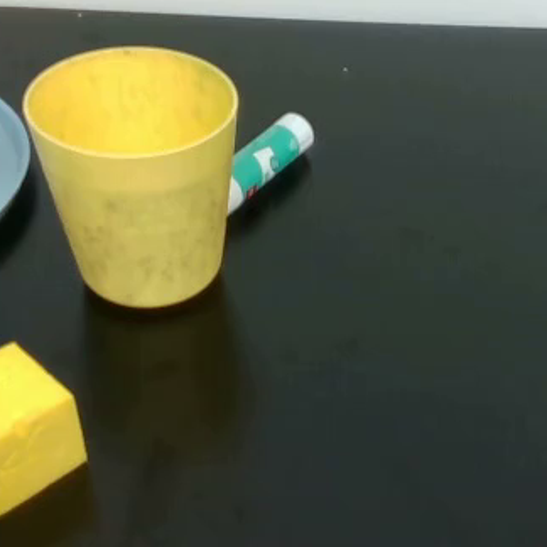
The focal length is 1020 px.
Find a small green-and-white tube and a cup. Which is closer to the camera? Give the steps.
Small green-and-white tube: at (269, 159), depth ≈ 46.9 cm
Cup: at (134, 174), depth ≈ 35.5 cm
Depths: 35.5 < 46.9
Closer: cup
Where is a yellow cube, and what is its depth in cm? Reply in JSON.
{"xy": [4, 427], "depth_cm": 31.5}
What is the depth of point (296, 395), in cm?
37.9
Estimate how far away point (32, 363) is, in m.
0.336
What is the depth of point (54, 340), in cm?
39.1
